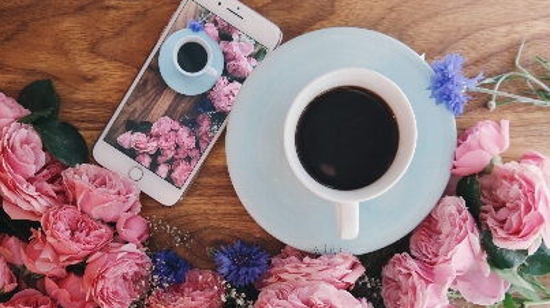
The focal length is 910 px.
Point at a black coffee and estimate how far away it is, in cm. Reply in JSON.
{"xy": [347, 138], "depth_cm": 58.8}
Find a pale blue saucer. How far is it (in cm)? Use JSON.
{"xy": [270, 161], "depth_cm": 60.1}
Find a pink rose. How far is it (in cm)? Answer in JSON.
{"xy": [314, 270], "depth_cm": 58.7}
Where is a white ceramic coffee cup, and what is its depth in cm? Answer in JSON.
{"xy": [397, 164], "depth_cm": 55.3}
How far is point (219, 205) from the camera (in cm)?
64.1
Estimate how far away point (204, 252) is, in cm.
64.5
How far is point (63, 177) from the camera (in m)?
0.607
